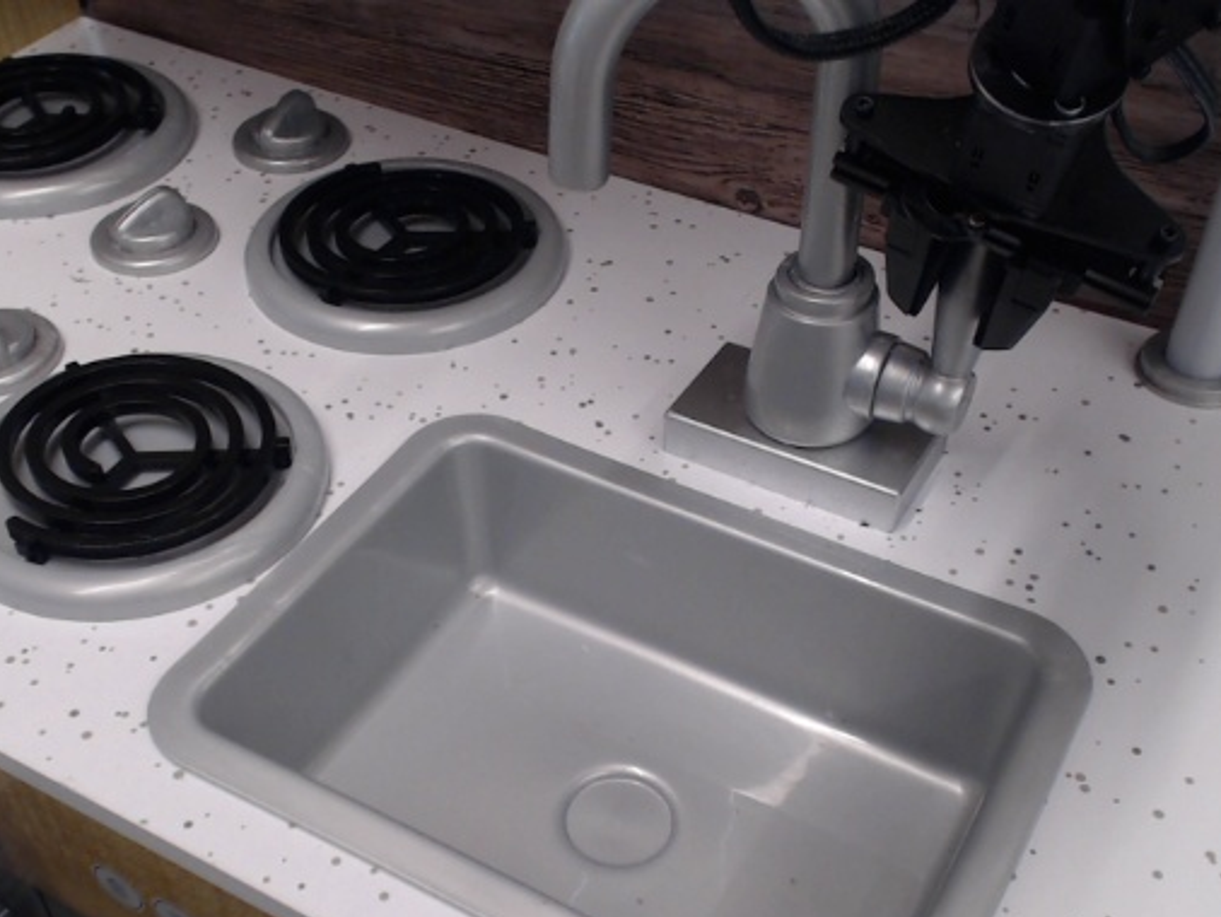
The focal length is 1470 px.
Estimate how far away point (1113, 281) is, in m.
0.422
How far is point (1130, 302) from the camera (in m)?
0.426
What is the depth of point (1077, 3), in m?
0.339
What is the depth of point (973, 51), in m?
0.376
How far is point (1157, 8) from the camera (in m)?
0.338
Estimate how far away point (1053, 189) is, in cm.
39.7
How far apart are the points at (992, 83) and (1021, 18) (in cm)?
1.8
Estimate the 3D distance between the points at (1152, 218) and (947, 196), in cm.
5.9
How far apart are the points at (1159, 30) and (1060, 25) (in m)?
0.023
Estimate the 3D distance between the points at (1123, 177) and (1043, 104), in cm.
5.8
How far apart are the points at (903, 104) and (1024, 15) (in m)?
0.072
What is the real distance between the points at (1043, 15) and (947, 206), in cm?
8.6
